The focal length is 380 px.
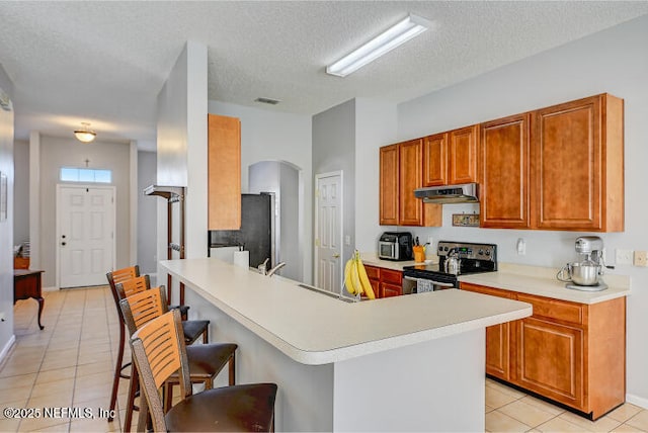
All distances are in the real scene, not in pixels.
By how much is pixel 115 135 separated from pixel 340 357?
24.6 feet

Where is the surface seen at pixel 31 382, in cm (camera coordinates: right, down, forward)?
(-250, 142, 326)

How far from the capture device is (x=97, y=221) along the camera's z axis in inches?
302

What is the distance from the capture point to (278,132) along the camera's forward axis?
5641 millimetres

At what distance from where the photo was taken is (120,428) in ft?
8.39

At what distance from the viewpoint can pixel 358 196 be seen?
4957 millimetres

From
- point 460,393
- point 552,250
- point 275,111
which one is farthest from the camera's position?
point 275,111

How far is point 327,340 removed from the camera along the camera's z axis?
122cm

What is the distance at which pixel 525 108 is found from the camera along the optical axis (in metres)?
3.65

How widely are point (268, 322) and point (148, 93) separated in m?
4.43

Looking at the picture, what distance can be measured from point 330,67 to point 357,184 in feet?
5.29

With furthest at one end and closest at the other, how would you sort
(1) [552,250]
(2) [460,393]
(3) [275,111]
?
(3) [275,111] → (1) [552,250] → (2) [460,393]

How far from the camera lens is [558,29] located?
307cm

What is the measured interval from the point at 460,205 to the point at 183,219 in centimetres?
293

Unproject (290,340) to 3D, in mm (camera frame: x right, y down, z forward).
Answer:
(-107, 393, 1208)

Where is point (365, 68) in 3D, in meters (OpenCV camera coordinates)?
(0.42, -1.53, 3.93)

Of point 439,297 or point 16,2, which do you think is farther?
point 16,2

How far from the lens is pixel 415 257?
182 inches

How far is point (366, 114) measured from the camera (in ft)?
16.4

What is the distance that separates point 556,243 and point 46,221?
8.25m

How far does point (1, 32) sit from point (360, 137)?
3668 millimetres

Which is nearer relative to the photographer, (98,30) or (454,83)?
(98,30)

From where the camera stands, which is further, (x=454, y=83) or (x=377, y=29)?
(x=454, y=83)
